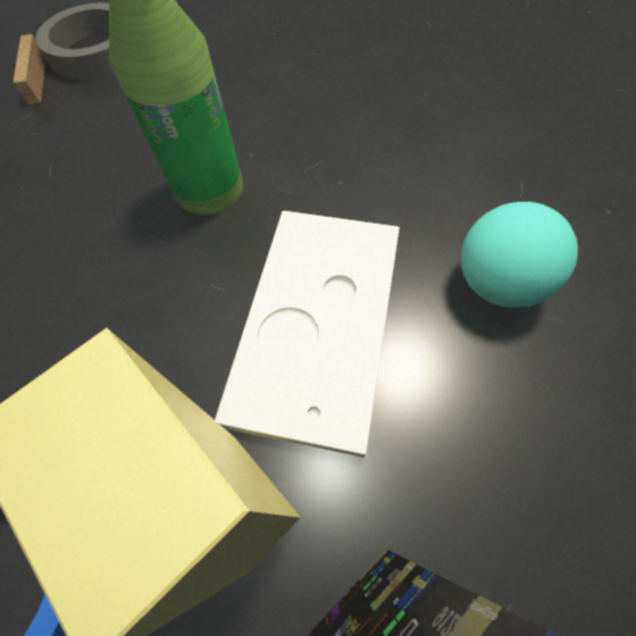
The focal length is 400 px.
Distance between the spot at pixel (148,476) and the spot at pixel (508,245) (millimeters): 217
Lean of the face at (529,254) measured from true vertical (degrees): 53
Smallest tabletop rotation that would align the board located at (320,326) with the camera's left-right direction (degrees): 78
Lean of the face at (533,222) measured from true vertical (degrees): 83
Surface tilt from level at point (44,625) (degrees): 0
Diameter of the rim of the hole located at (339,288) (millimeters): 23
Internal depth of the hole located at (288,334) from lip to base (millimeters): 4
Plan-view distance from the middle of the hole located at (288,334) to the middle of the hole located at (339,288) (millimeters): 48
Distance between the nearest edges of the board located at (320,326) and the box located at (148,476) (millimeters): 4
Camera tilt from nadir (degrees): 27
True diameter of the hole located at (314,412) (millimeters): 8
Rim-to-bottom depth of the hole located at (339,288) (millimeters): 6
